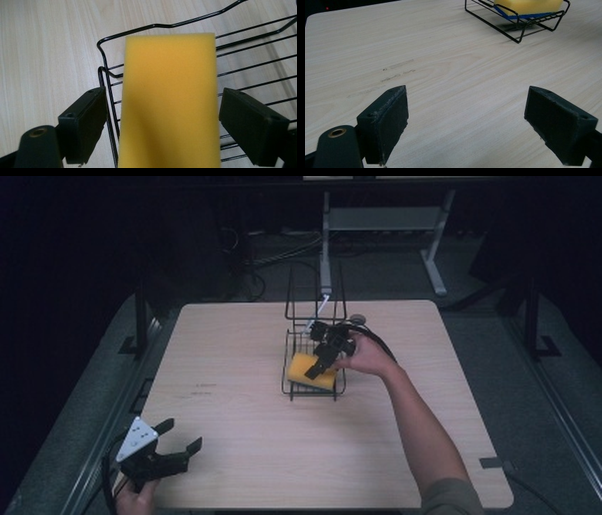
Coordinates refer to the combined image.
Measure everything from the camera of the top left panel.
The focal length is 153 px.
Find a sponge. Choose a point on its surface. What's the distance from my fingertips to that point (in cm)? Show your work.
Where the fingertips would meet: at (160, 92), depth ≈ 11.2 cm
Sponge: at (169, 101), depth ≈ 10.9 cm
Ahead = object depth - fingertip depth = 10.9 - 11.2 = -0.3 cm
Right of the fingertips ≈ 0.7 cm
Down from the fingertips ≈ 0.6 cm
Total distance = √(ahead² + right² + down²) = √((-0.3)² + 0.7² + 0.6²) = 1.0 cm
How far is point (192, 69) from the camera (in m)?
0.113
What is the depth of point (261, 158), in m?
0.065
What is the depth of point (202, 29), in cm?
18.3
